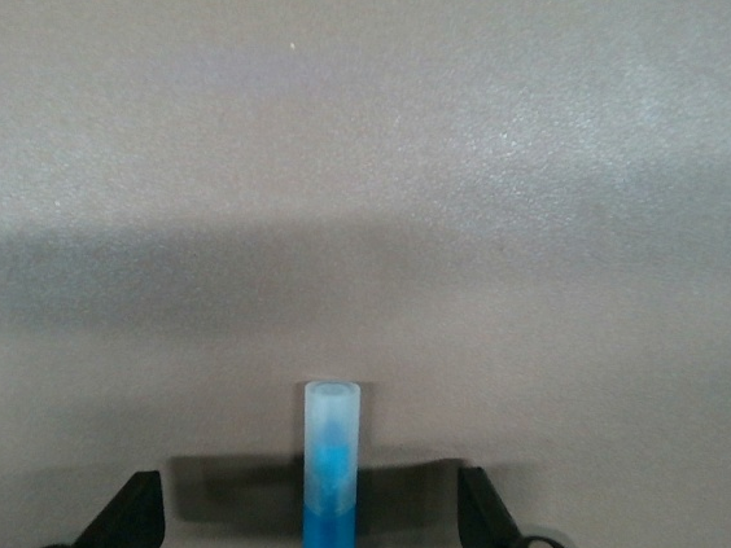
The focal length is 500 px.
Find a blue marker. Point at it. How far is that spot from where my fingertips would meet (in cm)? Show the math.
Where the fingertips would meet: pixel (310, 477), depth ≈ 16.4 cm
Blue marker: pixel (333, 402), depth ≈ 14.3 cm
Forward = object depth - fingertip depth = 14.3 - 16.4 = -2.1 cm
Right of the fingertips ≈ 0.8 cm
Down from the fingertips ≈ -2.9 cm
Total distance = √(forward² + right² + down²) = √((-2.1)² + 0.8² + (-2.9)²) = 3.7 cm
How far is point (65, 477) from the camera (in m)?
0.155
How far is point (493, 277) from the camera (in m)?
0.141
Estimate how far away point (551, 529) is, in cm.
15.3
